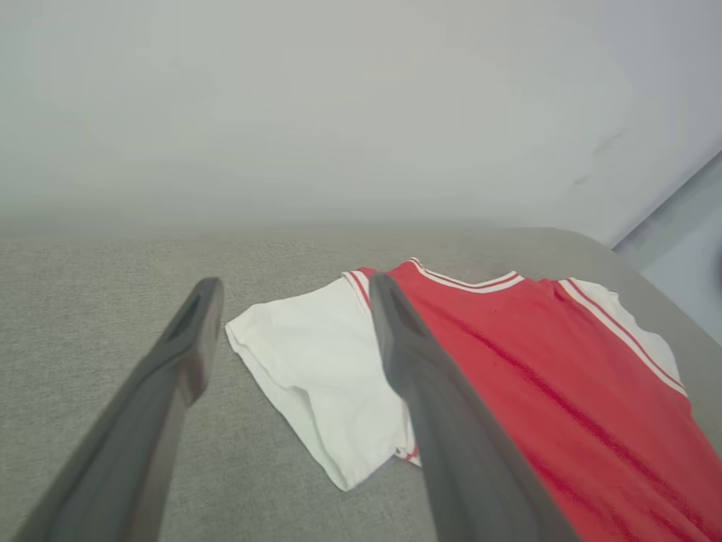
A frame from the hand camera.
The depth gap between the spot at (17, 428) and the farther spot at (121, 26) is 12 centimetres.
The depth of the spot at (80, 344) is 22 centimetres.
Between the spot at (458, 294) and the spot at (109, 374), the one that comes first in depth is the spot at (109, 374).
